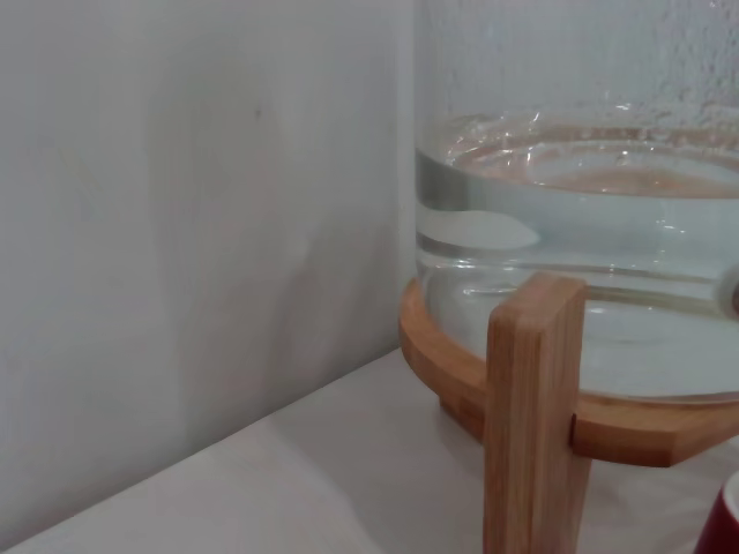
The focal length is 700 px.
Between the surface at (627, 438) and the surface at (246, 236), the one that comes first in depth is the surface at (627, 438).
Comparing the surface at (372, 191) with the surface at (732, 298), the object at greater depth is the surface at (372, 191).
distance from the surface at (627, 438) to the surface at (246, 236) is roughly 8.6 inches
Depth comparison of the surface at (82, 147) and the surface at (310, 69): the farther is the surface at (310, 69).
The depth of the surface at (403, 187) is 17.0 inches.
